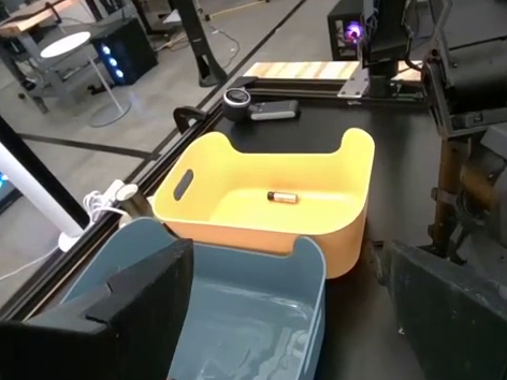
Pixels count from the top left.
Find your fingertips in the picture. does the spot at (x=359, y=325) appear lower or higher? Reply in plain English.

The spot at (x=359, y=325) is lower in the picture.

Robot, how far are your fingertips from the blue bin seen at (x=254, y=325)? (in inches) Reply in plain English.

The Euclidean distance from the gripper fingertips to the blue bin is 14.2 inches.

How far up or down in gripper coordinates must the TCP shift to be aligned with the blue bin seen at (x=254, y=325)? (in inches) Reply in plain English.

The TCP, moving up or down in the gripper's own frame to center on the blue bin seen at (x=254, y=325), needs to go 9.8 inches down.

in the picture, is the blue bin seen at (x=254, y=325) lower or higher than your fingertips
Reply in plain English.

The blue bin seen at (x=254, y=325) is lower in the picture.

